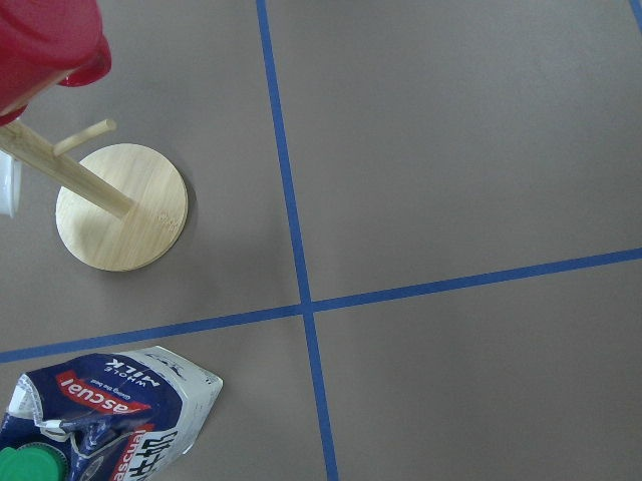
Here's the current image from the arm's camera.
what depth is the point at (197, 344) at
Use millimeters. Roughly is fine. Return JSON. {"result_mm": 436}
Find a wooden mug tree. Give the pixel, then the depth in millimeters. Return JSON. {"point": [120, 206], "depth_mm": 433}
